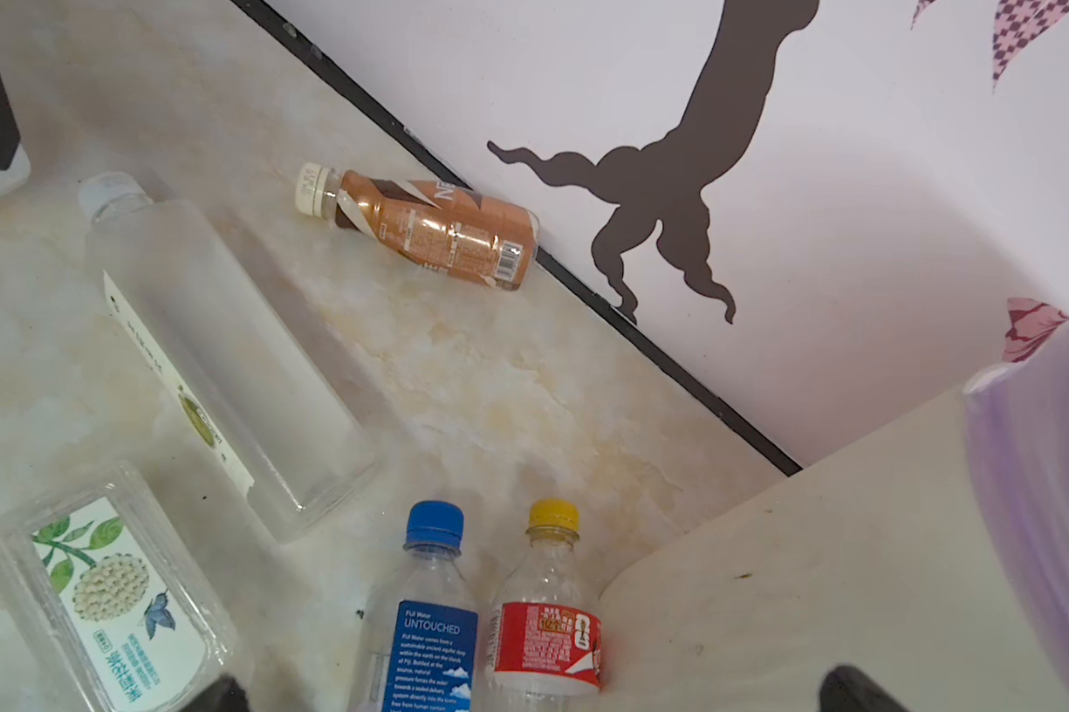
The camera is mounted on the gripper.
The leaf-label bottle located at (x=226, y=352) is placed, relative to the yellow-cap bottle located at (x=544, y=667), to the left in this shot.
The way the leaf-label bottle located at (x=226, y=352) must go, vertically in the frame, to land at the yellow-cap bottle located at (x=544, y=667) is down.
